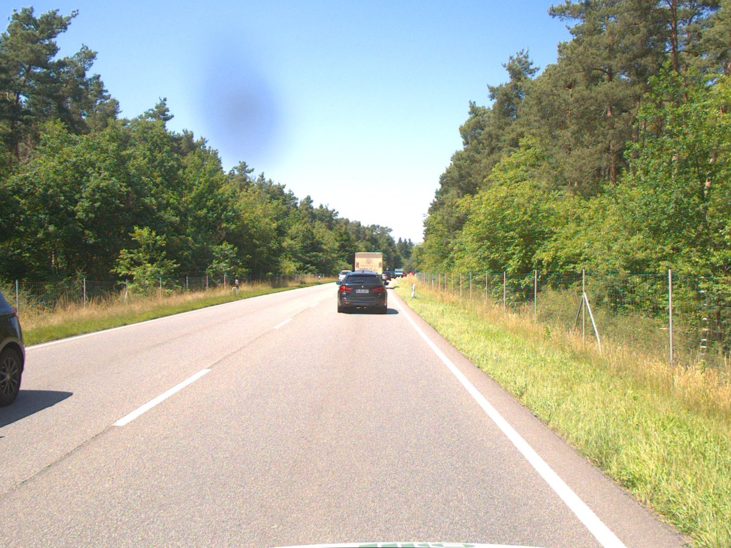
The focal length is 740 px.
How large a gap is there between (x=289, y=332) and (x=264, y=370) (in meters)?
7.15

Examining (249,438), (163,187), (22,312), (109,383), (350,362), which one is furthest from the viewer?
(163,187)

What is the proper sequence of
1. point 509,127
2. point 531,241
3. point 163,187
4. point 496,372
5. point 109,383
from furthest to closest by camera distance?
point 509,127 > point 163,187 > point 531,241 > point 496,372 > point 109,383

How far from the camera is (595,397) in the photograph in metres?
8.93

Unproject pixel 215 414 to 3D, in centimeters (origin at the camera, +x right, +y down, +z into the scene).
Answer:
(-161, 144, 795)

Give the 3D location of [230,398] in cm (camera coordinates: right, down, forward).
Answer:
(-163, 143, 891)

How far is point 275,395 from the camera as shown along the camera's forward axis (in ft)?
30.0

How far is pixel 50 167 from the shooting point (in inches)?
1652

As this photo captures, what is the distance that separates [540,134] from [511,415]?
41.8 metres

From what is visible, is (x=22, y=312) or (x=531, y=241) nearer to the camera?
(x=22, y=312)

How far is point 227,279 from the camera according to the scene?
5524cm

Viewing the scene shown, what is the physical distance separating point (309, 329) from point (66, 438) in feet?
41.9

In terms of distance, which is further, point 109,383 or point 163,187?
point 163,187

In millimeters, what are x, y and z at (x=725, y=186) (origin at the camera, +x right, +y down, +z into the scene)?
(9382, -2187, 19059)

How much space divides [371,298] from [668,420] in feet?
61.7

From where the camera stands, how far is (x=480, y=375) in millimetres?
11074

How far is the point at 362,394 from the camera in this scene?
926 centimetres

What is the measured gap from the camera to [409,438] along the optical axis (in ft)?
22.4

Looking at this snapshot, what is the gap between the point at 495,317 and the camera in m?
21.6

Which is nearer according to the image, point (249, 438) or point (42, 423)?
point (249, 438)

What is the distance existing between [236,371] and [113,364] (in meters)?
2.30

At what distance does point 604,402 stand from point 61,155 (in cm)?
3996

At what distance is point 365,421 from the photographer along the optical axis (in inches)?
301
